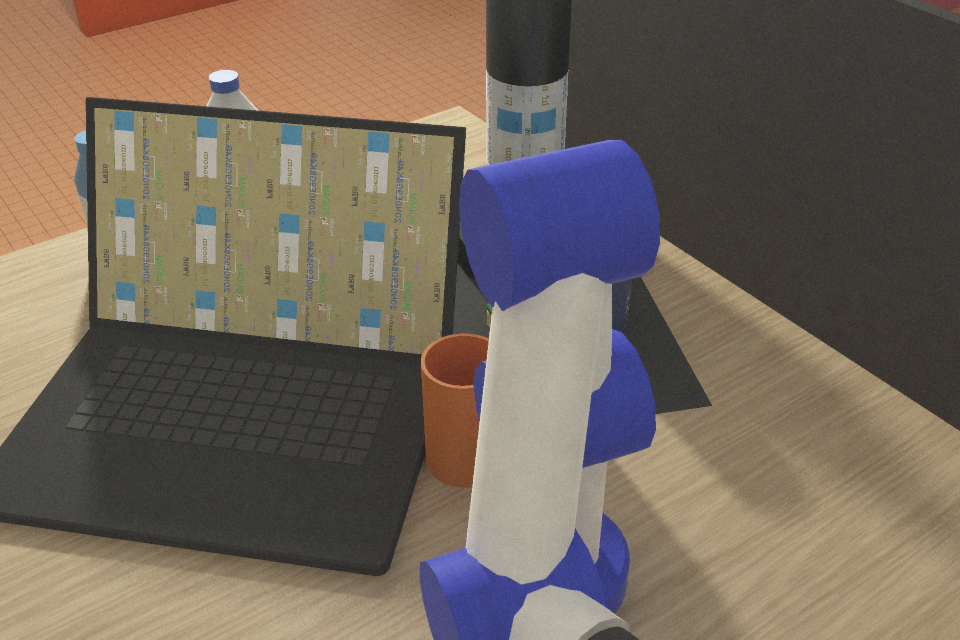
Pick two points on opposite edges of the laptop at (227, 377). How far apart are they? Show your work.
Physical size ≈ 38.7 cm
Edges: (203, 550), (266, 111)
Size in pixels = √((266 − 203)² + (550 − 111)²) = 443 px
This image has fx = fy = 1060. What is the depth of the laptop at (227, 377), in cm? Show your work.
Depth = focal length × physical size / size in pixels = 1060 × 38.7 / 443 = 92.6 cm
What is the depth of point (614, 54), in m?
1.384
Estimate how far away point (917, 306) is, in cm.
112.7
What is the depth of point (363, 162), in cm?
94.1
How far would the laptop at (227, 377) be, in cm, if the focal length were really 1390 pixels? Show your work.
Depth = focal length × physical size / size in pixels = 1390 × 38.7 / 443 = 121.4 cm
